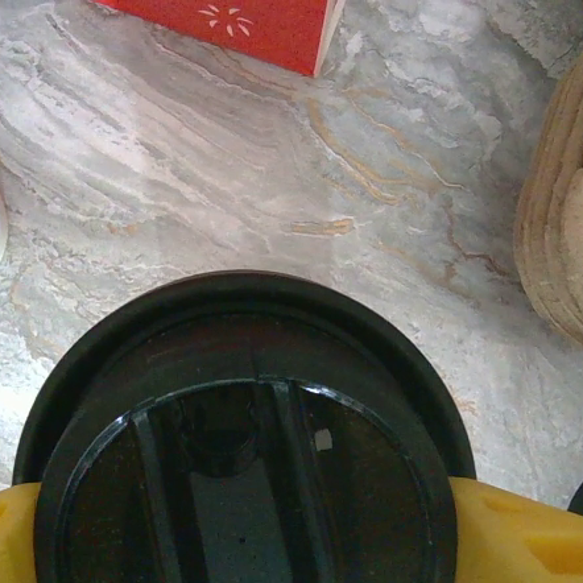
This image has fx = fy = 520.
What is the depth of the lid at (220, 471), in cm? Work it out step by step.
Physical size ≈ 6.4 cm
Edge pixels: (44, 471), (446, 471)
Apparent size = 446 − 44 = 402 px
Distance from the camera = focal length × physical size / apparent size = 520 × 6.4 / 402 = 8.3 cm
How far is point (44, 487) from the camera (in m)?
0.081
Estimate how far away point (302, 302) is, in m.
0.093
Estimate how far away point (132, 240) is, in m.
0.210
